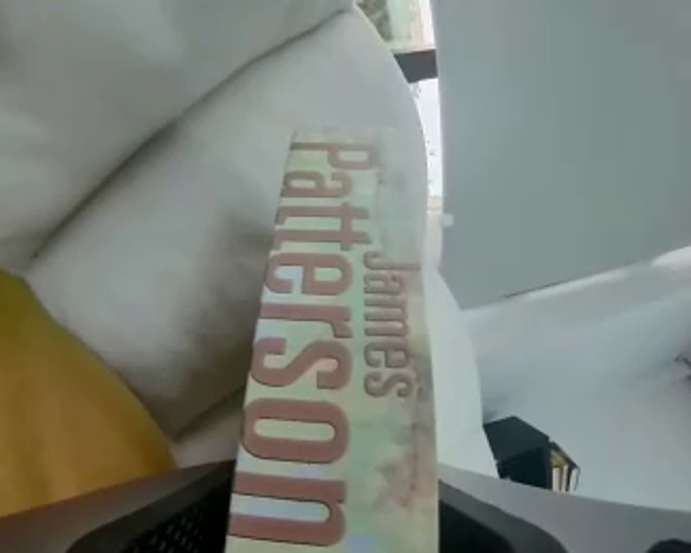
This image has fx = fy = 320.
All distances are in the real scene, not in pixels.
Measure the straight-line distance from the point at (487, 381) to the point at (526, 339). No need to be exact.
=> 29 cm.
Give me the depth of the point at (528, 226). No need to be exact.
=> 106 cm.
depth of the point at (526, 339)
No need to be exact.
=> 118 cm.
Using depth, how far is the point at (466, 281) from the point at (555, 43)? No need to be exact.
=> 82 cm.
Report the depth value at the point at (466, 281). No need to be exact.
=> 119 cm.
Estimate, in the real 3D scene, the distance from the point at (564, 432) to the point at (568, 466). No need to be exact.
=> 65 cm.
